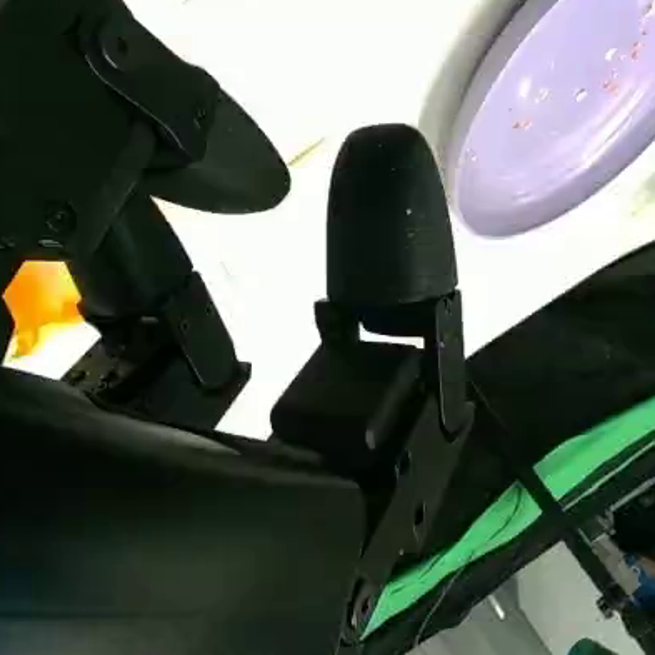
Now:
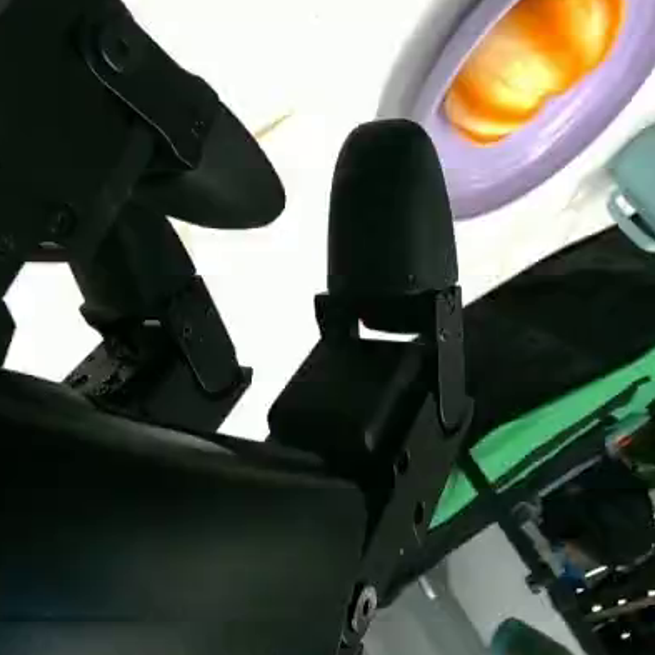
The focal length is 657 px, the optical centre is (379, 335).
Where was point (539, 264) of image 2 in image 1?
[602, 272]
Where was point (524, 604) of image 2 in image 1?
[597, 625]
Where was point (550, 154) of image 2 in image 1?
[606, 159]
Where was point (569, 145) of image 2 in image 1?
[624, 150]
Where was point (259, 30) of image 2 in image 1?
[291, 55]
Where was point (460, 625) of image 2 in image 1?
[532, 646]
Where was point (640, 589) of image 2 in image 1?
out of view
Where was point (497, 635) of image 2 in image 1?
out of view
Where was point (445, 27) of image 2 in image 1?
[485, 37]
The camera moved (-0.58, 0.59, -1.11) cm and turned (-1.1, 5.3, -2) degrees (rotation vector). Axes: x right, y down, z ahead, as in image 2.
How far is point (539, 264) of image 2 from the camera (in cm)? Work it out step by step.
Same point in image 1: (602, 272)
Lens distortion: small
With the camera's turn undone = (602, 272) rotated by (1.1, -5.3, 2) degrees = (539, 268)
Disparity in y = 268 - 264 = 4 px, too small to triangulate
Depth ≈ 102.8 cm
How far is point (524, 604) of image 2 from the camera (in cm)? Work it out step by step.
Same point in image 1: (597, 625)
Lens distortion: small
With the camera's turn undone = (597, 625) rotated by (1.1, -5.3, 2) degrees = (520, 609)
Disparity in y = 609 - 604 = 5 px, too small to triangulate
Depth ≈ 159.1 cm
